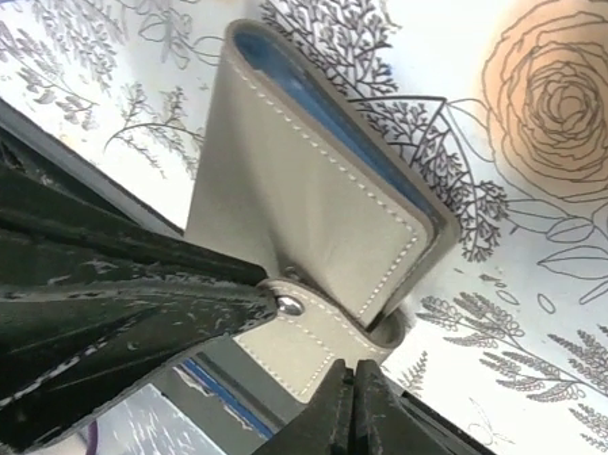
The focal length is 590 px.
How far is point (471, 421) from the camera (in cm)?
17.9
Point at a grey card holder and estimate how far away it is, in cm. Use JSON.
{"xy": [312, 205], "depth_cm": 15.0}
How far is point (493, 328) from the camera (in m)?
0.153
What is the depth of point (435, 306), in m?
0.164
